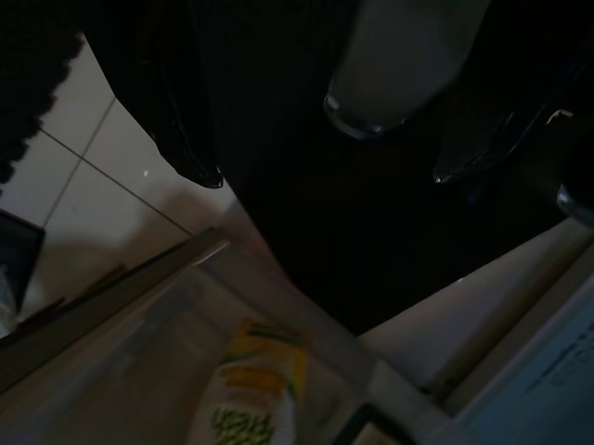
Query: Now determine: the spot at <106, 143> or the spot at <187, 163>, which is farther from the camera? Use a full sentence.
Result: Of the two, the spot at <106, 143> and the spot at <187, 163>, the farther is the spot at <106, 143>.
Query: distance from camera to the spot at <71, 87>? Use a full sentence.
Result: From the viewpoint of this photo, the spot at <71, 87> is 69.9 cm away.
Query: Judging from the image, how far is the spot at <113, 245> from the spot at <71, 87>? Use a full sentence.
Result: As the crow flies, the spot at <113, 245> to the spot at <71, 87> is 30.9 cm.
